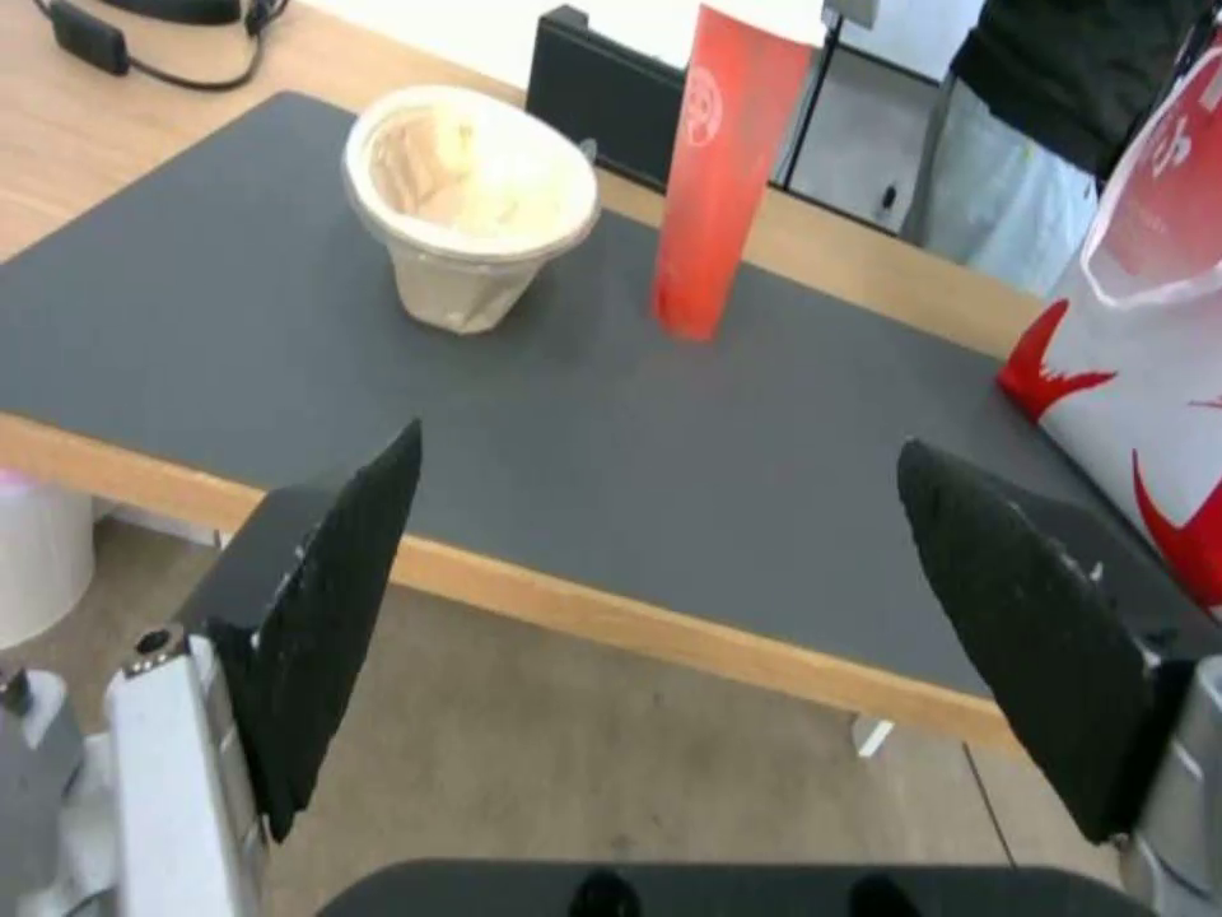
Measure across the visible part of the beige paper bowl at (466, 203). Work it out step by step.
Physical size ≈ 14.4 cm
Edge pixels: (372, 107), (535, 273)
Size in pixels = √((535 − 372)² + (273 − 107)²) = 233 px
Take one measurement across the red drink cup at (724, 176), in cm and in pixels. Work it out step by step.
Physical size ≈ 6.5 cm
Edge pixels: (671, 167), (765, 184)
Size in pixels = √((765 − 671)² + (184 − 167)²) = 96 px
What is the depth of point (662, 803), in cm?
112.4
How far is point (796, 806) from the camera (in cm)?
120.4
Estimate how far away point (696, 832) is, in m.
1.107
